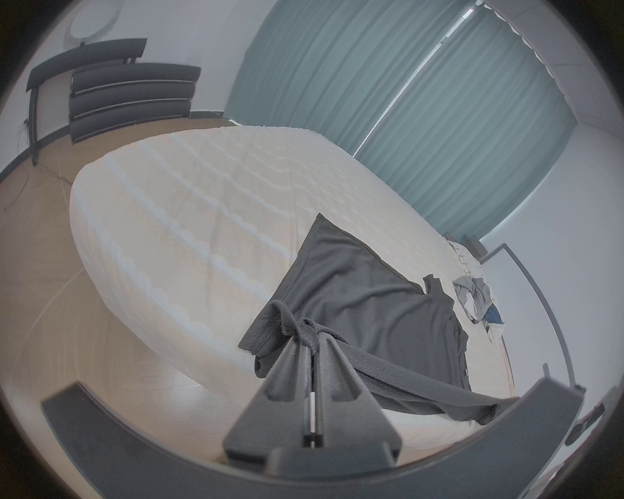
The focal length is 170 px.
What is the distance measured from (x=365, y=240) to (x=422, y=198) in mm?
1549

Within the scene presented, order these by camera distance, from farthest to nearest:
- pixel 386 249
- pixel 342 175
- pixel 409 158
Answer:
pixel 409 158, pixel 342 175, pixel 386 249

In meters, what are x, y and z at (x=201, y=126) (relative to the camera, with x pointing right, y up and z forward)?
(-1.057, 1.187, 1.220)

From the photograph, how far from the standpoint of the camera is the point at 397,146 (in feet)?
4.28

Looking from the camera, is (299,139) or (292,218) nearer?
(292,218)

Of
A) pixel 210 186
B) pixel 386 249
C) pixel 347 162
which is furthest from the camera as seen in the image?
pixel 347 162

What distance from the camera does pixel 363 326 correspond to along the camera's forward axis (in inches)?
9.51

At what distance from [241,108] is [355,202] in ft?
6.70

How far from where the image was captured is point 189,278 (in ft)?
0.54

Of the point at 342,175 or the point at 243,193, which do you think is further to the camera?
the point at 342,175

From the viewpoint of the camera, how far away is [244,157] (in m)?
0.38

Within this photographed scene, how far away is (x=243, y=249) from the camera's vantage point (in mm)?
222

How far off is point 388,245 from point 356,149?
54.96 inches

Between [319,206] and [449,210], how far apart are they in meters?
1.80

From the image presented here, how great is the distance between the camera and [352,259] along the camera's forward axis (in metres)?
0.32

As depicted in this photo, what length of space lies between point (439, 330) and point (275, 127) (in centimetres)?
97.6

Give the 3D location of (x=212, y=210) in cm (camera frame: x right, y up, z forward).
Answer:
(-15.0, 5.9, 23.1)

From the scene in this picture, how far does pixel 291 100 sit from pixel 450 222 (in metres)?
2.12

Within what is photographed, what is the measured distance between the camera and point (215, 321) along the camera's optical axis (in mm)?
155

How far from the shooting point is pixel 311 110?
1381mm

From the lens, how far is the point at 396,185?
4.978 feet

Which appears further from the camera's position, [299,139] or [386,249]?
[299,139]

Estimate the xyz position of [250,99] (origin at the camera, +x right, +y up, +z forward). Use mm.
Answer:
(-690, 1697, 1453)
